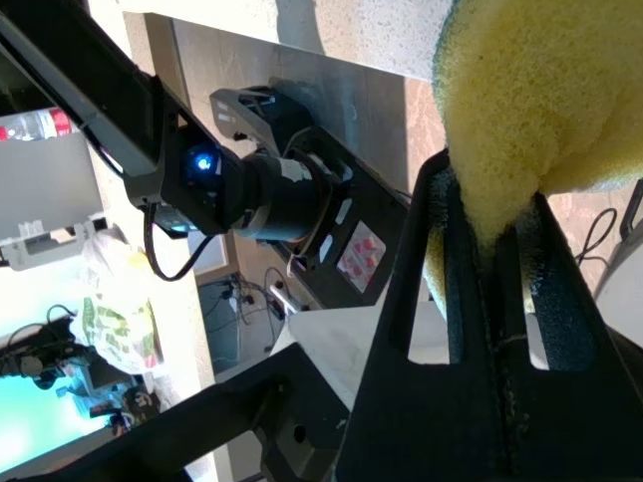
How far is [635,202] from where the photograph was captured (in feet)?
3.580

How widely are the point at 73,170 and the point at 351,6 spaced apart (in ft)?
4.732

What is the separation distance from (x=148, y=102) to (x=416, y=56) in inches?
8.87

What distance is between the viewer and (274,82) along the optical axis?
8.779 feet

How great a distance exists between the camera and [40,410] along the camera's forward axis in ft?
17.459

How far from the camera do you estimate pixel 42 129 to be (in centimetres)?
150.0

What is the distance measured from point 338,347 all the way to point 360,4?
32.1cm

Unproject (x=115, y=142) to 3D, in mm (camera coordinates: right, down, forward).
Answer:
(-167, -82, 551)

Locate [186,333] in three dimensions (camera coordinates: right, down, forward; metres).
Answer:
(-0.297, 0.206, 1.525)

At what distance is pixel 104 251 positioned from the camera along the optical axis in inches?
68.56

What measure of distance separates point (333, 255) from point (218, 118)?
2103 millimetres

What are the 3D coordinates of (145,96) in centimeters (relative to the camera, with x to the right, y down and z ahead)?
(-14.4, -12.1, 54.8)

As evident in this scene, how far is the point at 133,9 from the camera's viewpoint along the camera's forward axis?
1.106 metres

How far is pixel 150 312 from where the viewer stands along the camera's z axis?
5.659 feet

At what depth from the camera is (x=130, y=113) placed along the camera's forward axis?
541mm

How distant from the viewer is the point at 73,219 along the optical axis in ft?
6.268
